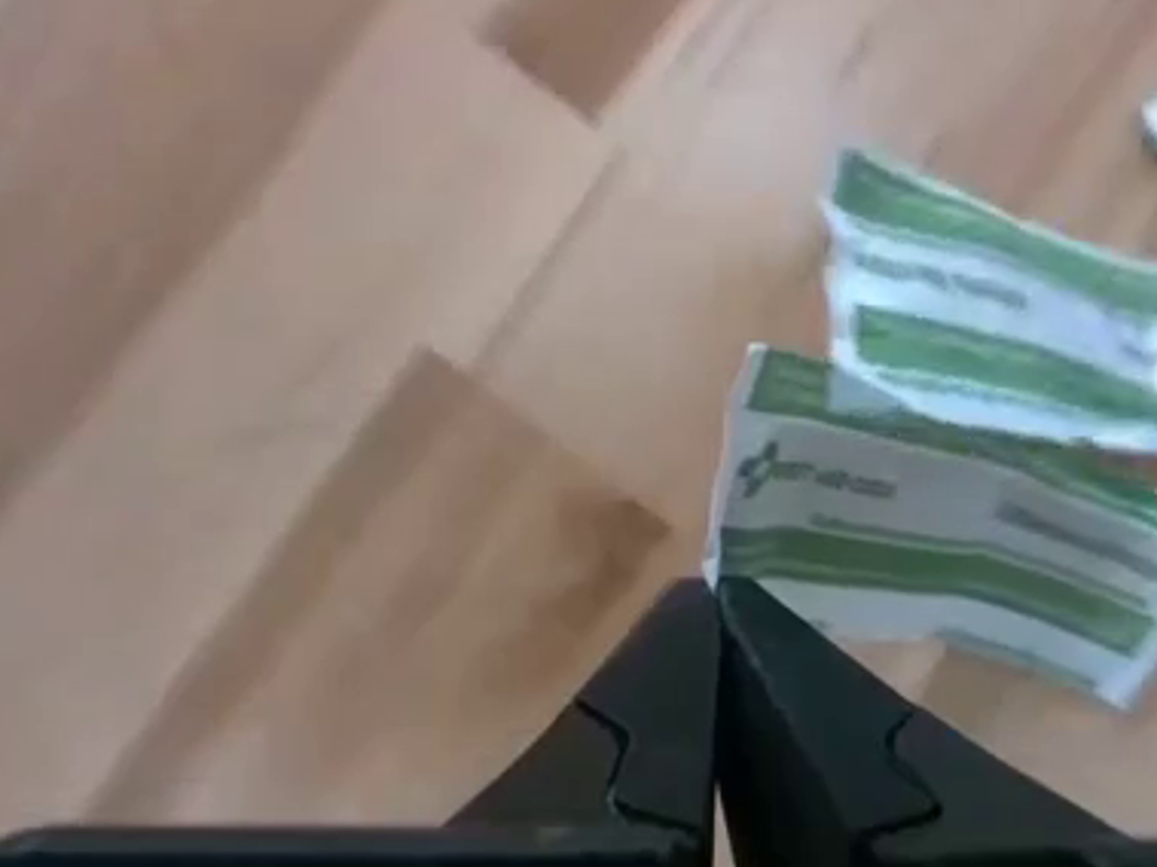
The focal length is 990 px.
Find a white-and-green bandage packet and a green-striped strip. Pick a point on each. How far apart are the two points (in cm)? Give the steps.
White-and-green bandage packet: at (920, 529), depth ~ 13.5 cm
Green-striped strip: at (920, 209), depth ~ 14.0 cm
Offset across the image ~ 4.5 cm
Depth offset = 14.0 - 13.5 = 0.5 cm
Distance = sqrt(offset across the image**2 + depth offset**2) = sqrt(4.5**2 + 0.5**2) = 4.5 cm
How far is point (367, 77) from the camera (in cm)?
13.5
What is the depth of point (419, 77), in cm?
13.6
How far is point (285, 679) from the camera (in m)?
0.135
